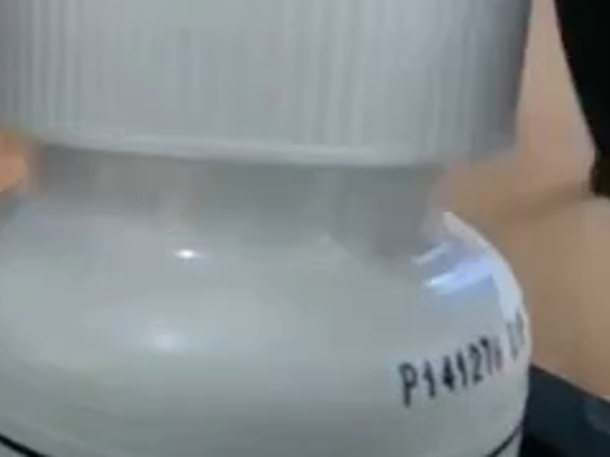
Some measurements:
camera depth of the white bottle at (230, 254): 6.0 cm
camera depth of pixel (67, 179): 6.1 cm
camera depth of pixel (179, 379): 5.5 cm
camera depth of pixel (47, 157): 6.2 cm
